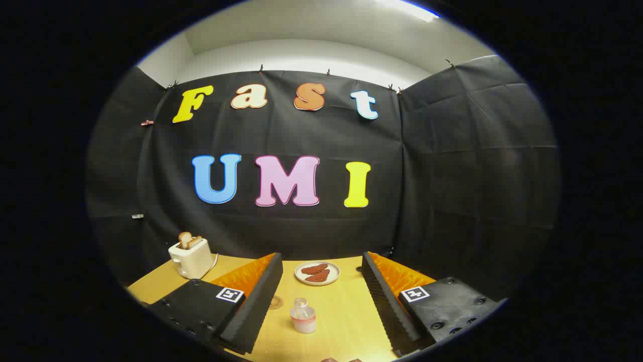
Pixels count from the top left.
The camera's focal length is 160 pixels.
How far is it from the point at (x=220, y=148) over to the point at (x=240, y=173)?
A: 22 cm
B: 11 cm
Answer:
A
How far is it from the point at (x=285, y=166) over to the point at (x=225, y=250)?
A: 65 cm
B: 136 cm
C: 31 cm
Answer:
A
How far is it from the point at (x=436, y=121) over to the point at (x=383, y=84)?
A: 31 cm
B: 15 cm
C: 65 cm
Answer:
C
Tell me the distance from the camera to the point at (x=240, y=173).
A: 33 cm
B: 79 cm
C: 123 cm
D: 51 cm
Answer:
B
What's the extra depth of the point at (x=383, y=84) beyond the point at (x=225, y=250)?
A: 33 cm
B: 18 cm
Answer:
A
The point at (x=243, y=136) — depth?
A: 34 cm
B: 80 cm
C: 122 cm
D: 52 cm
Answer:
B
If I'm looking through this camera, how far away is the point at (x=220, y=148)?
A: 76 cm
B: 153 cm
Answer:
A
